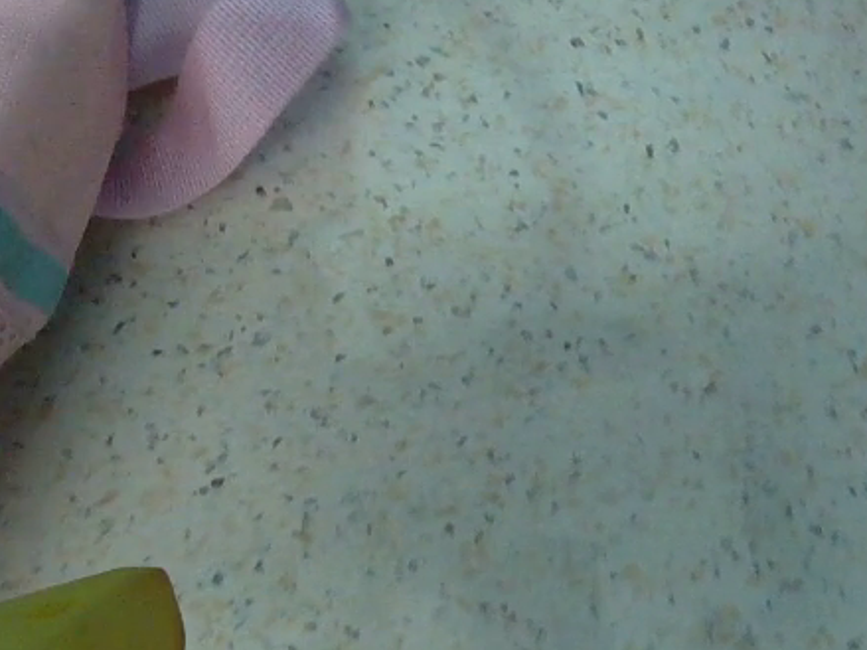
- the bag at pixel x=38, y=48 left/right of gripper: left
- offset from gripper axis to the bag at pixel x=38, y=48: left 9.9 cm, then up 5.5 cm
